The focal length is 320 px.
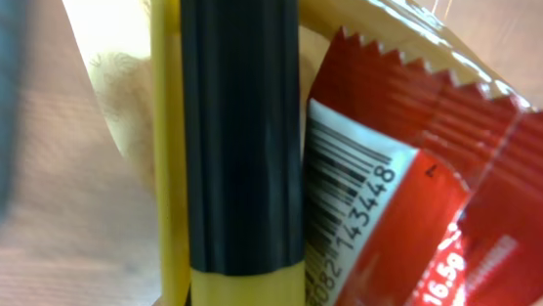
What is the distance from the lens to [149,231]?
0.35 metres

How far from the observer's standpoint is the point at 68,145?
1.110 ft

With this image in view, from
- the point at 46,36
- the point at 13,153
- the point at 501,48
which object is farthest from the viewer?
the point at 501,48

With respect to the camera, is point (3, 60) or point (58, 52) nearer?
point (3, 60)

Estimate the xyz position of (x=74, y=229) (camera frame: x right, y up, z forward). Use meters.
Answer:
(-0.211, -0.082, 0.342)

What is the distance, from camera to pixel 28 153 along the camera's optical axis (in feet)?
1.05

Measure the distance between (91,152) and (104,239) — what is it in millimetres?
95

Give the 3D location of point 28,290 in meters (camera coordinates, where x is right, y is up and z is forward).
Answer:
(-0.258, -0.147, 0.340)

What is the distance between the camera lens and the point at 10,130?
28.1cm

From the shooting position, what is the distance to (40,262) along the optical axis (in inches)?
13.37

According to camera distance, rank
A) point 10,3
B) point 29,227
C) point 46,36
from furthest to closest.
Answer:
point 29,227 > point 46,36 > point 10,3

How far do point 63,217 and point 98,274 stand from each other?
71 mm

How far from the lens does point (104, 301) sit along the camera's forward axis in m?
0.35

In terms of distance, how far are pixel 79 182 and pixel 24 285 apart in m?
0.12

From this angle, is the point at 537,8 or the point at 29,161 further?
the point at 537,8

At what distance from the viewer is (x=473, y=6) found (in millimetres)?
375

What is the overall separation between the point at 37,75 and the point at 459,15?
468mm

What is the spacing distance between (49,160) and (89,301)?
158 mm

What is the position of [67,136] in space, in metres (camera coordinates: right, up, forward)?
(-0.216, 0.018, 0.338)

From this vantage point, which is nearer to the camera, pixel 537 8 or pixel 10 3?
pixel 10 3

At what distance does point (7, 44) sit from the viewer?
25.7 cm

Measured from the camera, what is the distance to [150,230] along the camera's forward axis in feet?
1.15

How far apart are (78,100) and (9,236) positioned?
0.519 feet
